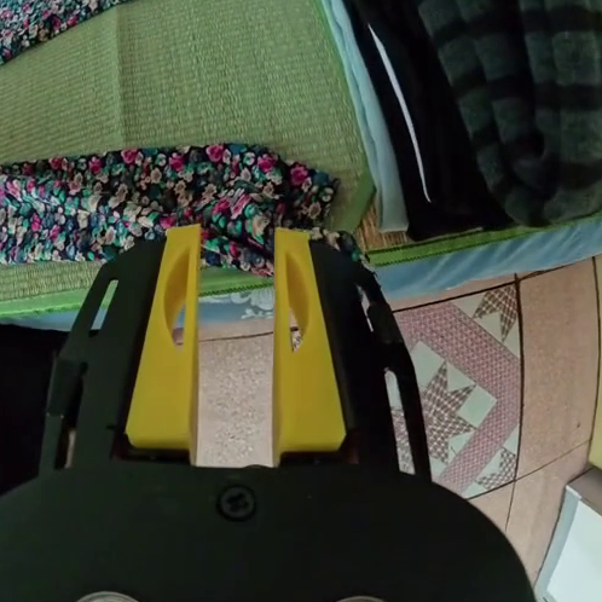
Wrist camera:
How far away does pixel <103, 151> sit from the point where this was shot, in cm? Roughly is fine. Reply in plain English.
That's 23 cm.
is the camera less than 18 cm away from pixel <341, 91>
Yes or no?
no
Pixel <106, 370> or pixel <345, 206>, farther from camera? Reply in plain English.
Pixel <345, 206> is more distant.
